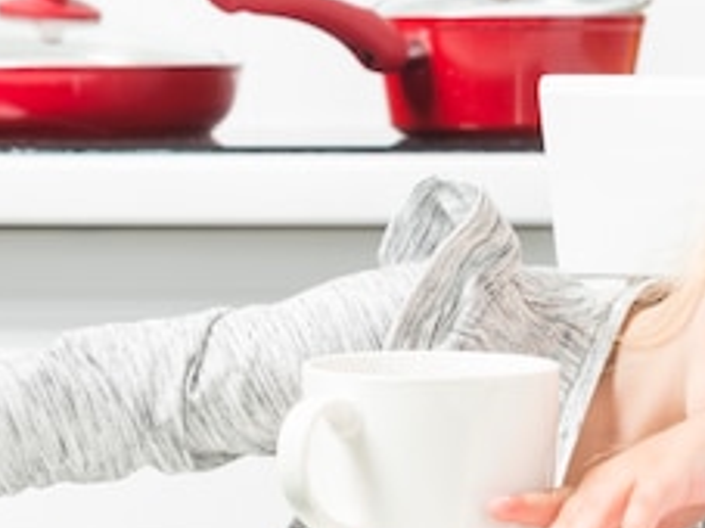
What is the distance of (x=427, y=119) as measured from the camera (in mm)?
1872

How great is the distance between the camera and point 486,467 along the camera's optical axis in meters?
0.81

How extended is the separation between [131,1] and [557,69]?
21.8 inches

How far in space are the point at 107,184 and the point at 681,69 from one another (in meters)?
0.65

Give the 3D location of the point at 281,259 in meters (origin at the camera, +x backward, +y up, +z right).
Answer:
(-1.78, 0.00, -0.05)

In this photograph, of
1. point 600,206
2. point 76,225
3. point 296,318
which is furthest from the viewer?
point 76,225

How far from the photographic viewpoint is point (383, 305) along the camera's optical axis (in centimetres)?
103

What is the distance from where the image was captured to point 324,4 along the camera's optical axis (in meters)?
1.82

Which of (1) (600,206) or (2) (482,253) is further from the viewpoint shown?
(1) (600,206)

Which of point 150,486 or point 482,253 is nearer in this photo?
point 482,253

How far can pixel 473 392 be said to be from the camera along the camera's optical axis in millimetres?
803

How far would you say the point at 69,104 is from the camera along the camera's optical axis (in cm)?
187

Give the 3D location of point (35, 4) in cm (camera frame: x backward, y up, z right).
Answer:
(-190, 18, -22)

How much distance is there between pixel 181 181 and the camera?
1.75 metres

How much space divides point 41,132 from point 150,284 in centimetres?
16

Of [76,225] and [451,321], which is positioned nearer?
[451,321]

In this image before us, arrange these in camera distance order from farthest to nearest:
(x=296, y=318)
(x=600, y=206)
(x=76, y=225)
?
(x=76, y=225) > (x=600, y=206) > (x=296, y=318)

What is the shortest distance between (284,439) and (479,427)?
0.06m

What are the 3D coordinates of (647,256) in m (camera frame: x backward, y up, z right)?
(-1.22, 0.00, 0.13)

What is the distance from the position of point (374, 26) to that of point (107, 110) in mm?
197

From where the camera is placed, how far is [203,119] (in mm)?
1914

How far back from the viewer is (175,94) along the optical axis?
1.89 meters

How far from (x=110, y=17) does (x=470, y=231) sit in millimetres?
1298
